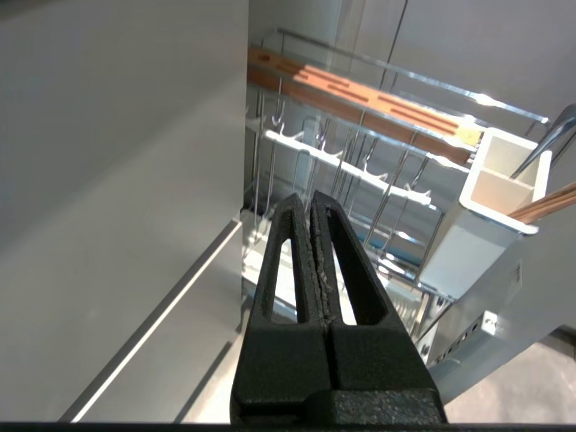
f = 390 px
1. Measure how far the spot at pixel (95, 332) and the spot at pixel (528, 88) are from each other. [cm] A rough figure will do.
69
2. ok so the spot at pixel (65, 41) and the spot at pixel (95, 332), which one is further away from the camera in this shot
spot at pixel (95, 332)
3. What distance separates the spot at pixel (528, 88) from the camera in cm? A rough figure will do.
62
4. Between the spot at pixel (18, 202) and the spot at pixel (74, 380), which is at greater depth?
spot at pixel (74, 380)
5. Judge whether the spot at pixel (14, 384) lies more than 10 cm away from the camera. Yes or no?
yes
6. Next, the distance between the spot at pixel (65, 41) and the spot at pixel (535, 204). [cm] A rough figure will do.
43
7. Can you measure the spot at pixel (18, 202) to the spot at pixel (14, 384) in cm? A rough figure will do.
16
